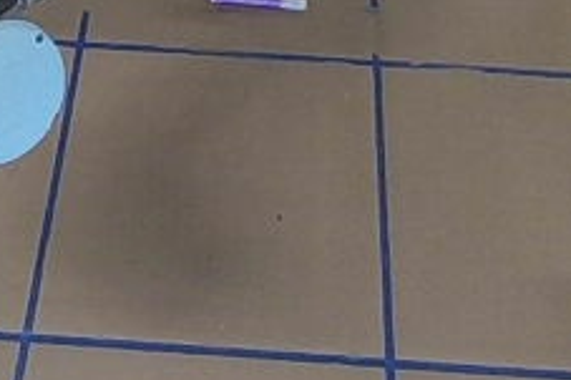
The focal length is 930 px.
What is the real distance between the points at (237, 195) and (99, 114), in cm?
20.9
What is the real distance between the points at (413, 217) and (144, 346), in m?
0.35
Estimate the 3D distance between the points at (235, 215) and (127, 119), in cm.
19.2
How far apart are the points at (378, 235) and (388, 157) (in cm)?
10.9
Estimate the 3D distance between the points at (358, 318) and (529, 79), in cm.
41.3
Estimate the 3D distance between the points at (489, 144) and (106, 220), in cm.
48.5
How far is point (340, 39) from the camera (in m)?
1.26
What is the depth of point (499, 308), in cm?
104.4
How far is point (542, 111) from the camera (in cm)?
119.7
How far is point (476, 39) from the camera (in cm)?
126.3
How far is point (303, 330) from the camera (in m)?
1.03
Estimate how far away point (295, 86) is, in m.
1.22
